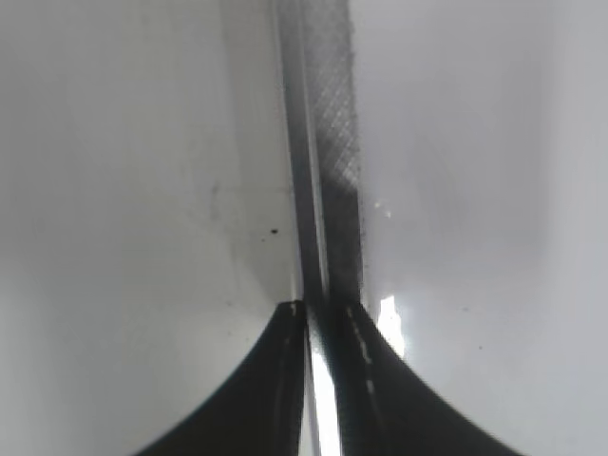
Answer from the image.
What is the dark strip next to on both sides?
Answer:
Pale grey surfaces
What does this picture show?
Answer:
It shows a blurry close-up of a long dark grey strip running between pale grey surfaces, with dark gripper fingers at the bottom.
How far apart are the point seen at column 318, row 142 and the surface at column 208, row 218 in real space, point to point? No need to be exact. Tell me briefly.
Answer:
About 3 centimetres, straight-line.
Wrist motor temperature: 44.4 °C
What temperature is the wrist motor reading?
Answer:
The wrist motor reads 44.4 °C.
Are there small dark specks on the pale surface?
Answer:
Yes, a few small dark specks are visible on it.
